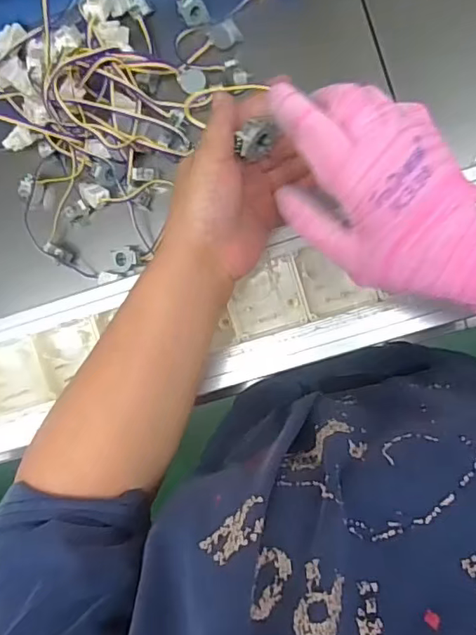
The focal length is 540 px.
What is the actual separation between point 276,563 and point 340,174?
0.606ft

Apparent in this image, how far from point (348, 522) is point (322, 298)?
18.2cm

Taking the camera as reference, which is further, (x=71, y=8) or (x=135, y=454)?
(x=71, y=8)

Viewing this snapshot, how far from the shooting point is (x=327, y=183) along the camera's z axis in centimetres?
28.0

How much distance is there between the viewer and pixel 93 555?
0.867 feet

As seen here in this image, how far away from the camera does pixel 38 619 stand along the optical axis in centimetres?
23.3

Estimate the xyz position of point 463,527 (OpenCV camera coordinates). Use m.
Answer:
(0.095, 0.089, 0.230)

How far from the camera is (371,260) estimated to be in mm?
289

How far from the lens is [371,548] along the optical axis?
0.24 m

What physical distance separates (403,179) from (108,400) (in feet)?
0.65

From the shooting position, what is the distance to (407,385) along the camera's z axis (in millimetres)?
350

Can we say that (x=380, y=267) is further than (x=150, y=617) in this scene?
Yes

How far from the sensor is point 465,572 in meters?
0.22

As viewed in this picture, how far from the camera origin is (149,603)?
228 mm

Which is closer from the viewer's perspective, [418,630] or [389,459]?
[418,630]

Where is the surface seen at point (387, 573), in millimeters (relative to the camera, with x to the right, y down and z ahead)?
(63, 107, 227)

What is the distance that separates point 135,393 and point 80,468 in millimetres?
52

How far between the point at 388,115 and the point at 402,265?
0.252 feet

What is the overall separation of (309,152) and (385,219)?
0.05m

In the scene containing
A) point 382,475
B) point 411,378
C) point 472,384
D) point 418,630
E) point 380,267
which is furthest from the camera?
point 411,378

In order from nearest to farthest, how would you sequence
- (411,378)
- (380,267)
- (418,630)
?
(418,630), (380,267), (411,378)

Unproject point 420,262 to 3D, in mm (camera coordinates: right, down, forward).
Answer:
(95, -29, 285)

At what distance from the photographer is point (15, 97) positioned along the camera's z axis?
525 mm
